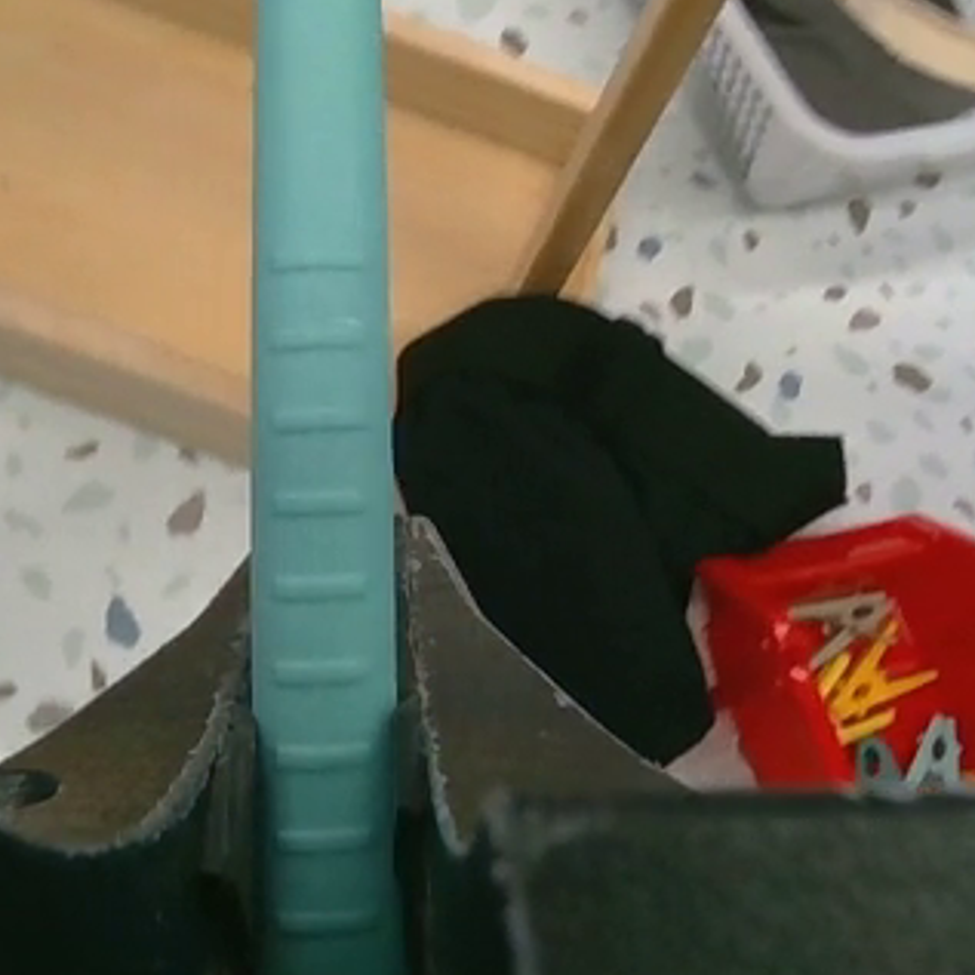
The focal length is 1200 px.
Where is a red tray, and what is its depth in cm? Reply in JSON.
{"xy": [964, 647], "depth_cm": 51.2}
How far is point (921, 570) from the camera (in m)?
0.526
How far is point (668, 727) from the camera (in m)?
0.462
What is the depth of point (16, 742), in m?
0.455
